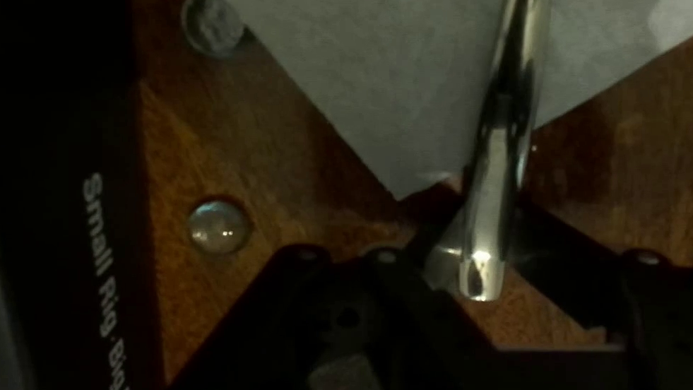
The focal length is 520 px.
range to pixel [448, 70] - 13.4 cm.
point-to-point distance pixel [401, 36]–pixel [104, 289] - 9.8 cm.
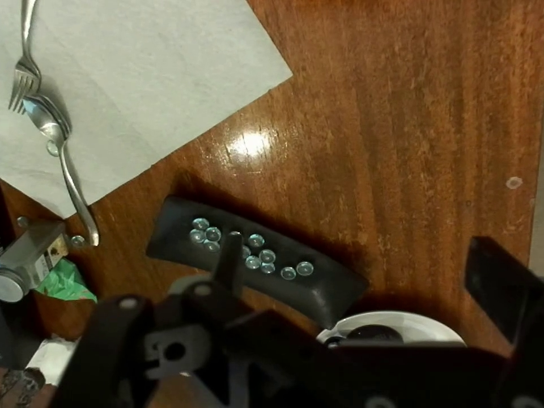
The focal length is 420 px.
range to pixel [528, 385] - 7.3 cm.
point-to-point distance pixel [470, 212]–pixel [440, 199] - 3.9 cm.
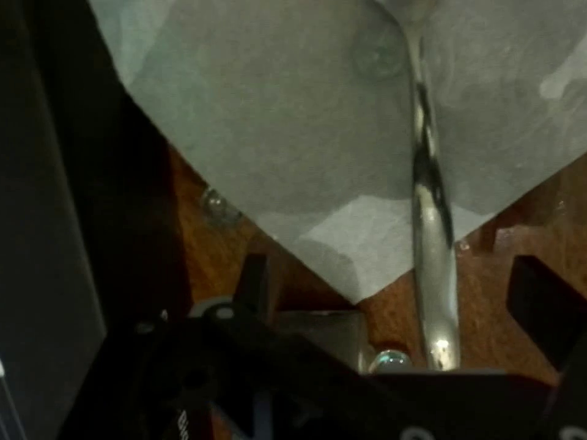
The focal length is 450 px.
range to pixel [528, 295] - 14.6 cm.
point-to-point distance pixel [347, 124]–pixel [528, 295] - 8.5 cm.
